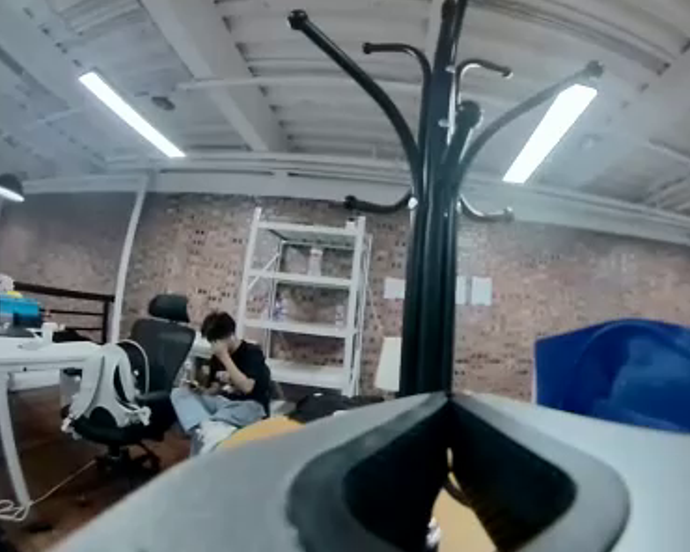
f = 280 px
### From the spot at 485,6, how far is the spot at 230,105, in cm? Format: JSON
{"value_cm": 184.6}

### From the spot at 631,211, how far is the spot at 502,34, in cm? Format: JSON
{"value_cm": 239.2}

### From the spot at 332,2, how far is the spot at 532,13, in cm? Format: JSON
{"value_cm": 114.5}

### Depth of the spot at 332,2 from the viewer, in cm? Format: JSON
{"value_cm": 127.1}

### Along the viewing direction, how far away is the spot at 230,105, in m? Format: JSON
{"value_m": 1.960}

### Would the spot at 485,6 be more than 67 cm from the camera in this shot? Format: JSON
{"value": true}

